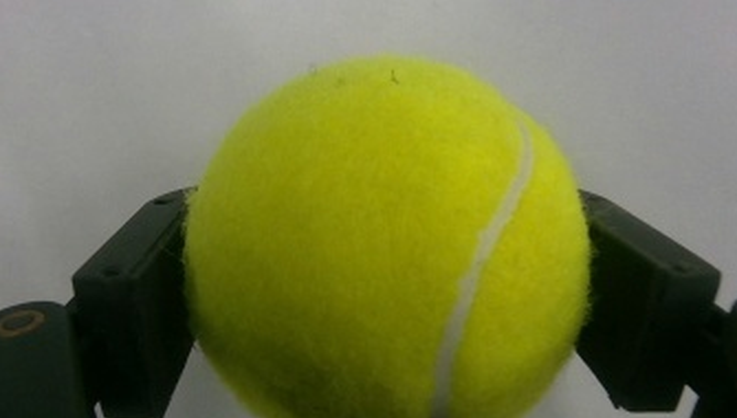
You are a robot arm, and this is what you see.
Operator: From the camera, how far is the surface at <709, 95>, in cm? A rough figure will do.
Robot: ~12 centimetres
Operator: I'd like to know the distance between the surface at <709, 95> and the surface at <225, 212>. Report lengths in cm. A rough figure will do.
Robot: ~12 centimetres
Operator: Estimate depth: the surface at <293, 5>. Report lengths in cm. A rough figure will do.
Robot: ~12 centimetres
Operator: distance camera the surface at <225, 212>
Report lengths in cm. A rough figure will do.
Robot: ~7 centimetres
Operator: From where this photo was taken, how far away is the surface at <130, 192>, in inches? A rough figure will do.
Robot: ~4 inches
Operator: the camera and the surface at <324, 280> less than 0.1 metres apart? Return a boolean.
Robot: True
